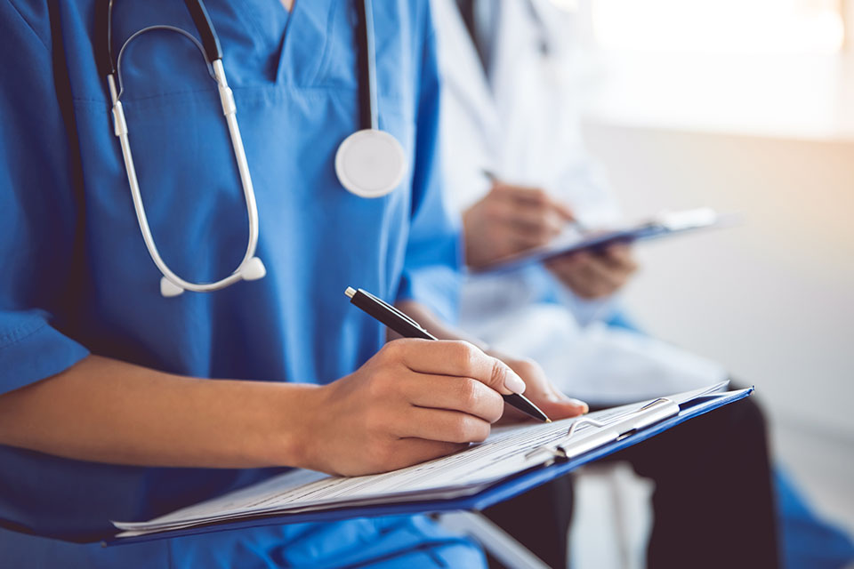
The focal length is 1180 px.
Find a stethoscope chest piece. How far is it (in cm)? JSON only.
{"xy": [370, 163], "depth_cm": 81.9}
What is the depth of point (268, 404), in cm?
73.3
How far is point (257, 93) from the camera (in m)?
0.78
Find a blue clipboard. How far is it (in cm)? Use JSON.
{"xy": [455, 503], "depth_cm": 54.6}
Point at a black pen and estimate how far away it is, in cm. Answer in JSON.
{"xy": [419, 331], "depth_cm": 70.8}
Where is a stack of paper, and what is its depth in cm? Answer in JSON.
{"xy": [434, 471], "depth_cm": 62.0}
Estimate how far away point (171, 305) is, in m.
0.77
